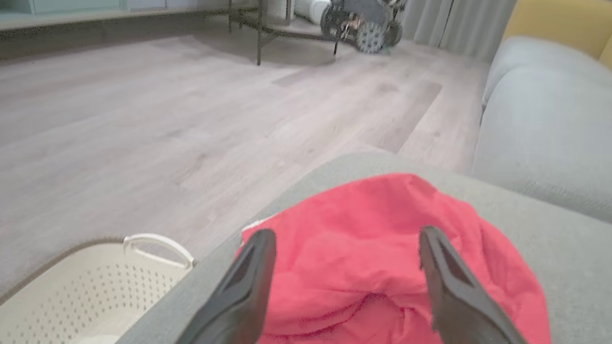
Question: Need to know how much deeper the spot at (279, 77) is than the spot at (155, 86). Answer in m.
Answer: 0.33

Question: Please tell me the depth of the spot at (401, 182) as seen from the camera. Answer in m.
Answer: 0.28

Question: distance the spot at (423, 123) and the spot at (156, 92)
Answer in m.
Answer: 1.10

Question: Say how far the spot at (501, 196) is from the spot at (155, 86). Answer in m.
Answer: 1.46

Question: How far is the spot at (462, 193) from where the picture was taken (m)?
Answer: 0.40

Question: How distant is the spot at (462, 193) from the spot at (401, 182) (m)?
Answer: 0.16

